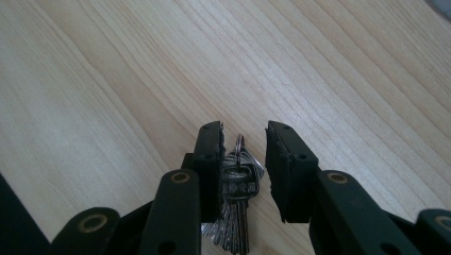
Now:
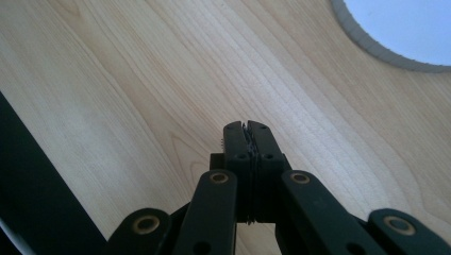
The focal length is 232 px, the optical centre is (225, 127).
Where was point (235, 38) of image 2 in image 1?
[268, 15]
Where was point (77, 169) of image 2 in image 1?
[51, 203]
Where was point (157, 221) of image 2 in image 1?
on the gripper
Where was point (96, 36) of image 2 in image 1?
[77, 20]
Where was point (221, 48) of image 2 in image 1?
[249, 29]
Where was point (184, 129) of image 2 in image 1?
hidden
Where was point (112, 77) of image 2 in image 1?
[99, 73]
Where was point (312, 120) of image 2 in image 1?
[383, 125]
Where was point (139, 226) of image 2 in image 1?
on the gripper
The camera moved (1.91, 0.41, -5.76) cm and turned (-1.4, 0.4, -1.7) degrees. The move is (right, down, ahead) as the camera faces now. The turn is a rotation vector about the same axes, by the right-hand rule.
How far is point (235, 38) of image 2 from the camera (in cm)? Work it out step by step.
Same point in image 1: (268, 15)
Lens distortion: small
Without the rotation = (268, 15) rotated by (1.4, -0.4, 1.7) degrees = (270, 9)
Disparity in x = 270 − 235 = 35 px
Pixels from centre = 270 − 225 = 45 px
Depth = (focal length × move right − pixels from centre × move ahead) ÷ disparity = (232 × 1.91 − 45 × (-5.76)) ÷ 35 = (443.12 − (-259.2)) ÷ 35 = 702.32 ÷ 35 = 20.1 cm
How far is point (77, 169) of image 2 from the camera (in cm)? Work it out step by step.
Same point in image 1: (51, 203)
Lens distortion: small
Without the rotation = (51, 203) rotated by (1.4, -0.4, 1.7) degrees = (48, 192)
Disparity in x = 48 − 77 = -29 px
Pixels from centre = 48 − 225 = -177 px
Depth = (focal length × move right − pixels from centre × move ahead) ÷ disparity = (232 × 1.91 − (-177) × (-5.76)) ÷ (-29) = (443.12 − 1019.52) ÷ (-29) = -576.4 ÷ (-29) = 19.9 cm
